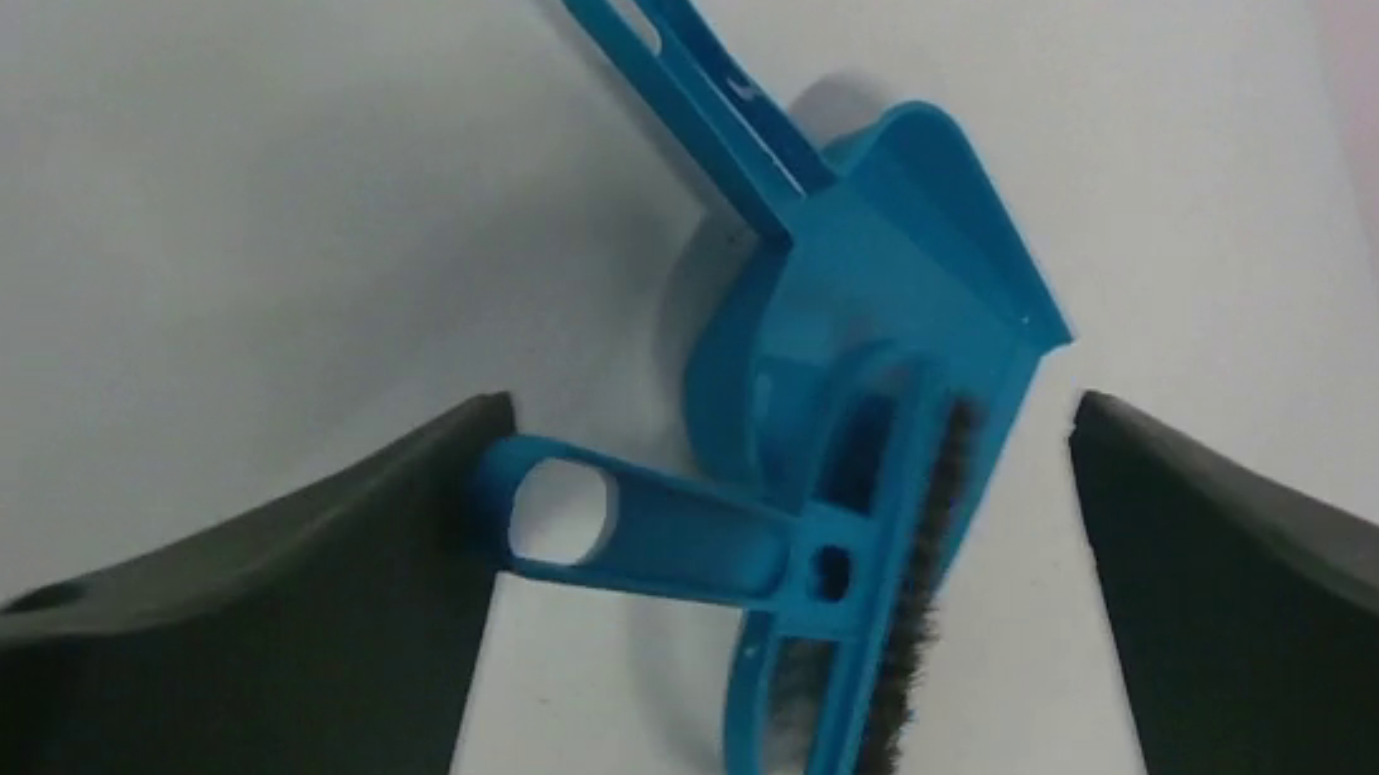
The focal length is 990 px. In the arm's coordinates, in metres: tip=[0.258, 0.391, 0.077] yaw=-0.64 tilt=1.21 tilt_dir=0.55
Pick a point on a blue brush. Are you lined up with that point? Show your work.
Blue brush: pixel (865, 639)
Going straight down, the gripper lands at: (576, 428)
Offset right in the image ≈ 0.065 m
Offset up in the image ≈ -0.045 m
Image right, in the arm's axes = (cos(yaw), sin(yaw)) = (cos(-0.64), sin(-0.64)) = (0.802, -0.597)
Image up, in the arm's axes = (-sin(yaw), cos(yaw)) = (0.597, 0.802)
Move = offset right · image right + offset up · image up = 0.065 · (0.802, -0.597) + (-0.045) · (0.597, 0.802) = (0.025, -0.075) m
Target = tip + move = (0.258, 0.391) + (0.025, -0.075) = (0.283, 0.316) m
Length of the move = √(0.025² + (-0.075)²) = 0.079 m
Lined up (within 0.02 m)? 0.079 ≥ 0.02, so no
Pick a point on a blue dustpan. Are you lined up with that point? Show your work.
Blue dustpan: pixel (902, 258)
Going straight down, the gripper lands at: (576, 428)
Offset right in the image ≈ 0.093 m
Offset up in the image ≈ 0.046 m
Image right, in the arm's axes = (cos(yaw), sin(yaw)) = (cos(-0.64), sin(-0.64)) = (0.802, -0.597)
Image up, in the arm's axes = (-sin(yaw), cos(yaw)) = (0.597, 0.802)
Move = offset right · image right + offset up · image up = 0.093 · (0.802, -0.597) + 0.046 · (0.597, 0.802) = (0.102, -0.019) m
Target = tip + move = (0.258, 0.391) + (0.102, -0.019) = (0.360, 0.372) m
Length of the move = √(0.102² + (-0.019)²) = 0.104 m
Lined up (within 0.02 m)? 0.104 ≥ 0.02, so no
